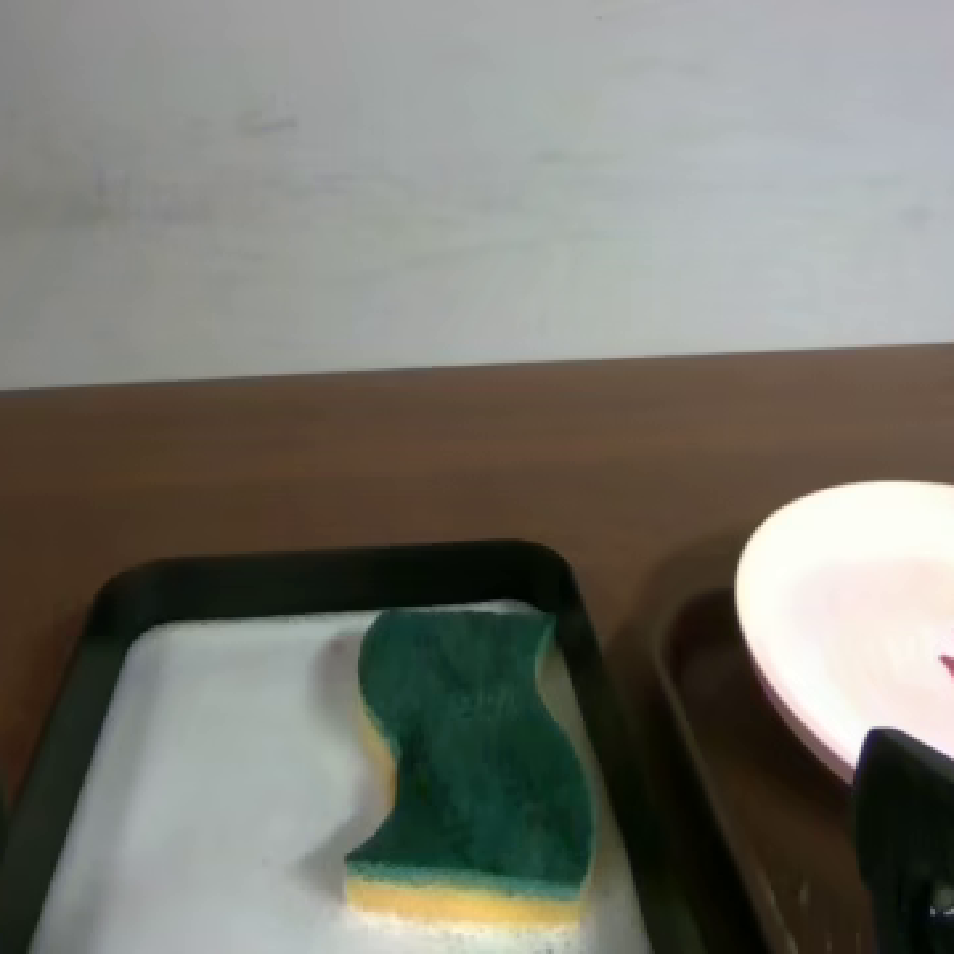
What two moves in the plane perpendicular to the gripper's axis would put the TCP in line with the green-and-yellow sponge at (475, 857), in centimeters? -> Move the gripper 1.3 cm right and 13.2 cm down.
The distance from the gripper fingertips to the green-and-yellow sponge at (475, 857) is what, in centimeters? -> The green-and-yellow sponge at (475, 857) is 16.8 cm away.
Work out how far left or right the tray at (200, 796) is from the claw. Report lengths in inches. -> Just about 3.1 in left.
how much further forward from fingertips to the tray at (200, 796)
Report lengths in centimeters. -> It's 14.3 cm.
